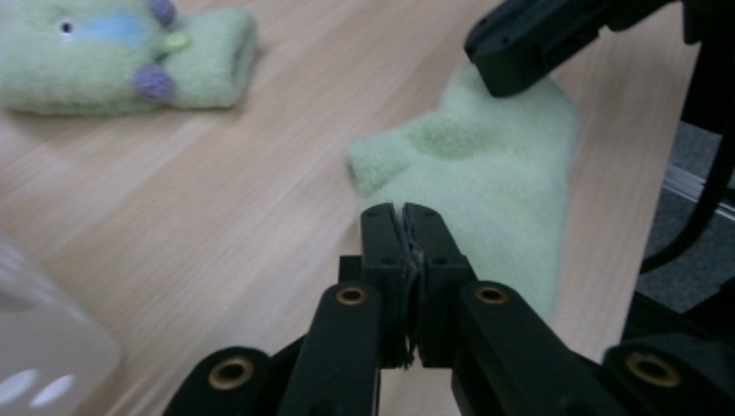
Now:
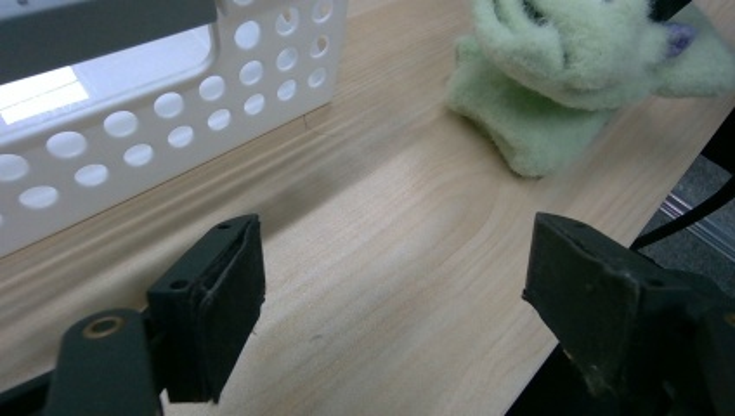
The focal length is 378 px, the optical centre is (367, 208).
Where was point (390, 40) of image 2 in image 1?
[216, 195]
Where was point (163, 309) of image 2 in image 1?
on the gripper
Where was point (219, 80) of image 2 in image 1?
out of view
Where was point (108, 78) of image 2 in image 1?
out of view
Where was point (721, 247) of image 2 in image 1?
[670, 184]
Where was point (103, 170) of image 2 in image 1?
out of view
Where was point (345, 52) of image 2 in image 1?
[148, 243]
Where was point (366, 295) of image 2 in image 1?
out of view
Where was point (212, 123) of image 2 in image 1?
out of view
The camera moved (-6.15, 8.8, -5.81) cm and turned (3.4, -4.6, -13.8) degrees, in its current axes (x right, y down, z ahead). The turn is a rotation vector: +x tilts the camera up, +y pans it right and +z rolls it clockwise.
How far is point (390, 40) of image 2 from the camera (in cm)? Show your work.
Match in image 1: (216, 195)
Lens distortion: small
With the camera's turn undone = (216, 195) rotated by (-3.4, 4.6, 13.8) degrees = (255, 186)
Parallax in y = 186 − 40 = 146 px
Pixels from centre = 186 − 208 = -22 px
Depth = (focal length × move down − pixels from centre × move ahead) / parallax = (378 × 8.8 − (-22) × (-5.81)) / 146 = (3326.4 − 127.82) / 146 = 3198.58 / 146 = 21.9 cm
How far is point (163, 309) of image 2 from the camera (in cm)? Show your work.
Match in image 1: it moves with the camera, so can't triangulate
Estimated depth ≈ 6.3 cm
